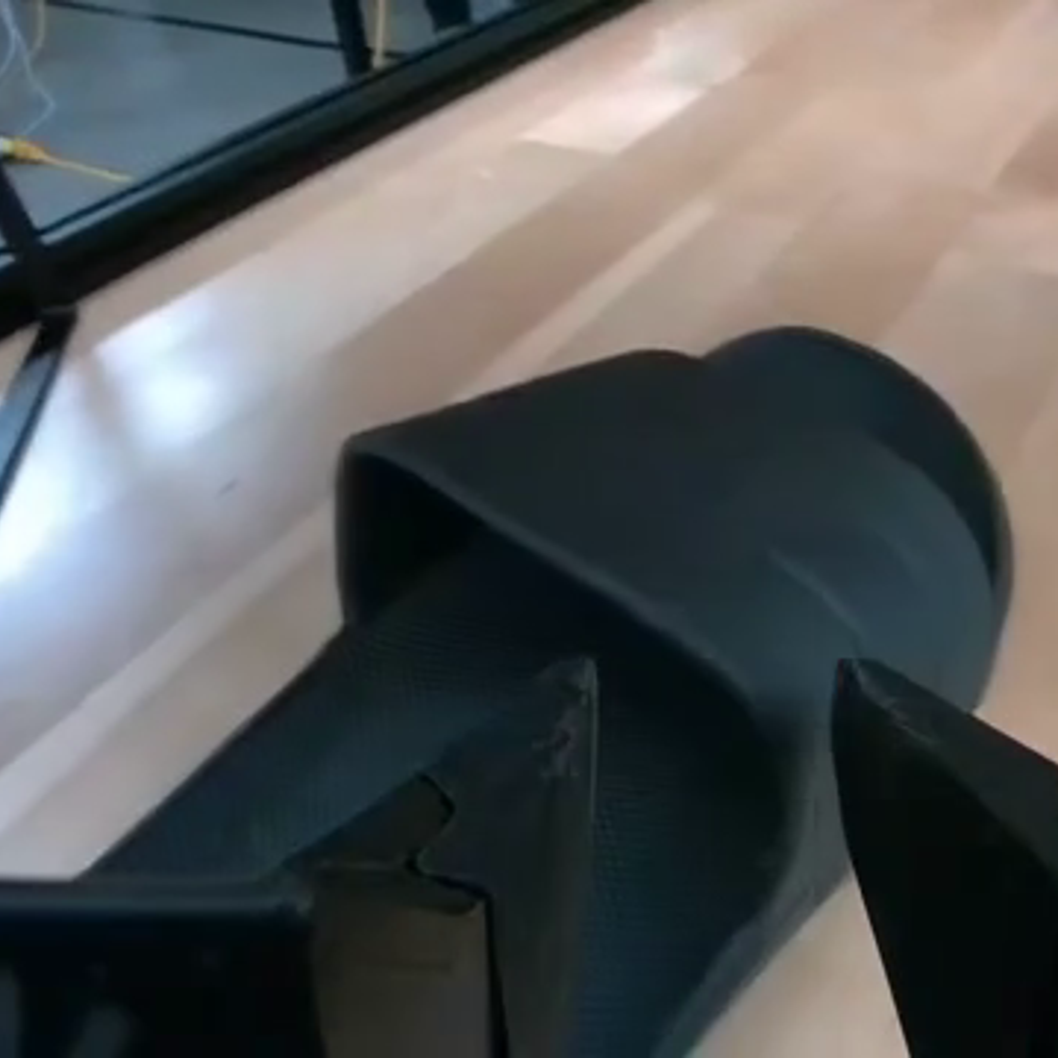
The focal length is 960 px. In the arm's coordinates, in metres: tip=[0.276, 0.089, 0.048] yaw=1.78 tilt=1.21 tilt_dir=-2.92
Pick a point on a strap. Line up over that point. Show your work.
Strap: at (712, 504)
Where the gripper would land: (715, 829)
Gap right in the picture: about 0.000 m
Gap up in the picture: about 0.041 m
Picture right, in the arm's axes = (cos(yaw), sin(yaw)) = (cos(1.78), sin(1.78)) = (-0.208, 0.978)
Picture up, in the arm's axes = (-sin(yaw), cos(yaw)) = (-0.978, -0.208)
Move = gap right * picture right + gap up * picture up = 0.000 * (-0.208, 0.978) + 0.041 * (-0.978, -0.208) = (-0.040, -0.009) m
New position = tip + move = (0.276, 0.089) + (-0.040, -0.009) = (0.236, 0.080) m
Distance to move = sqrt((-0.040)^2 + (-0.009)^2) = 0.041 m
Lined up already (within 0.02 m)? 0.041 >= 0.02, so no
